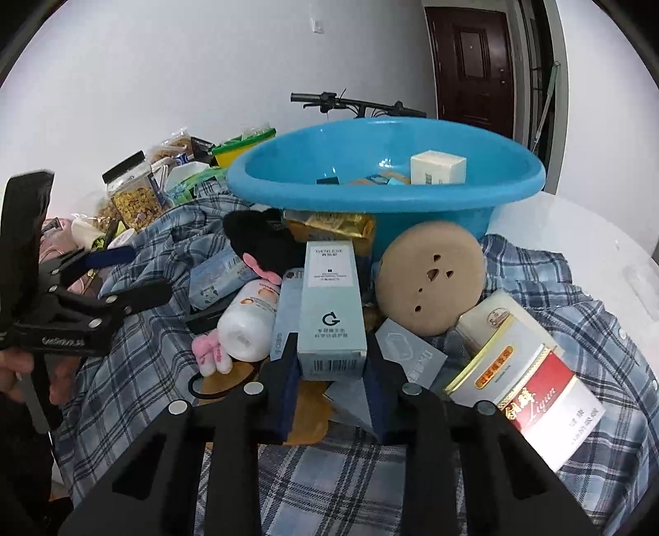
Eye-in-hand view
is the small cream box near (438, 166) behind the white cylindrical bottle near (247, 321) depth-wise
Return a boolean.
True
what depth is the round blue plastic basin near (511, 198) at
0.121m.
Work out how far the round tan disc near (430, 278) is from the tall pale-blue carton near (332, 305).
0.078m.
Roughly how far is the pink plush charm near (210, 351) from point (214, 474) in the actual scene?
0.129m.
Quick one: the pink plush charm near (210, 351) or the glossy red-and-white box near (531, 384), which is farther out from the camera?
The pink plush charm.
distance the glossy red-and-white box near (531, 384) and the round blue plastic basin near (511, 198)
0.108m.
